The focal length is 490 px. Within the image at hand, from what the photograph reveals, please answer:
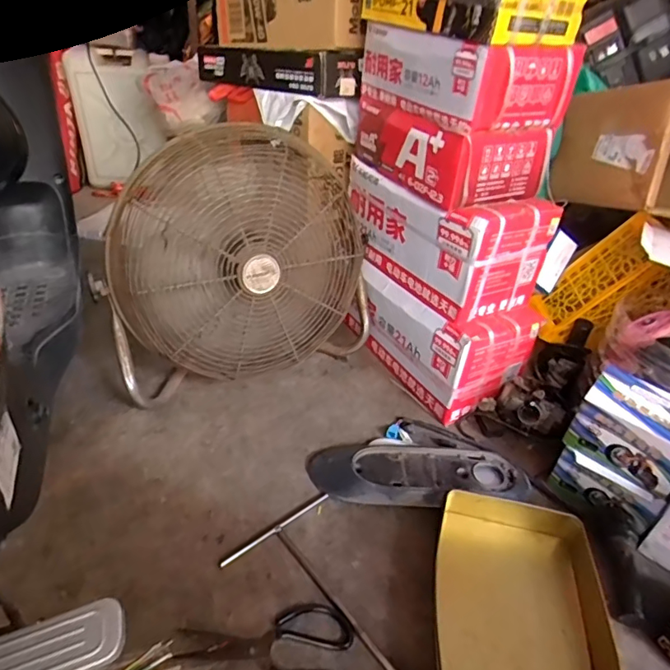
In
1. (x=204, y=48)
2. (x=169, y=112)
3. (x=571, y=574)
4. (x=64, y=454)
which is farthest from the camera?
(x=169, y=112)

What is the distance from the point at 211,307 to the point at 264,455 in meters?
0.276

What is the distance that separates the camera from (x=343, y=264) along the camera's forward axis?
96.9 cm

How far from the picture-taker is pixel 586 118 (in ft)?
3.130

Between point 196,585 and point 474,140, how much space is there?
0.771 m

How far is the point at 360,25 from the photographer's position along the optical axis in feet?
3.103

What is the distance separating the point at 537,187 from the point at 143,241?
698 mm

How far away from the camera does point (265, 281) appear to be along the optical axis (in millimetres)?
862

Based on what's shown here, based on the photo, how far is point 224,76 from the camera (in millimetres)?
1192

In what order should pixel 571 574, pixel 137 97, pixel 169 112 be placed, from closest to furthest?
1. pixel 571 574
2. pixel 169 112
3. pixel 137 97

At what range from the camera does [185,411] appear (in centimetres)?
93.6

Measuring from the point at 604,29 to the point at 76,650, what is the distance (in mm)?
1737

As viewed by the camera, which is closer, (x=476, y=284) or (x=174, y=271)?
(x=174, y=271)

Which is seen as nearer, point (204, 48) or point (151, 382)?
point (151, 382)

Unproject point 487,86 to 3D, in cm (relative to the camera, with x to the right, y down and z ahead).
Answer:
(22.6, -36.7, 73.1)

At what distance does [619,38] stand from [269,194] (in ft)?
3.956

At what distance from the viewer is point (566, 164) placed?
1.048 metres

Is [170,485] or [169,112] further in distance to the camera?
[169,112]

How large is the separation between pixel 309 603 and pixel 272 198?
2.015 feet

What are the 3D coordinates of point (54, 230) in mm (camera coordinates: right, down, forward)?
(-503, -188, 887)

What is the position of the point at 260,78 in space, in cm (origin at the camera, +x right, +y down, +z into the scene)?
(-16.5, -56.7, 109.2)

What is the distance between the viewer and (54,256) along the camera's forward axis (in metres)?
0.883

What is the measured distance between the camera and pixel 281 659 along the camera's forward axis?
23.88 inches
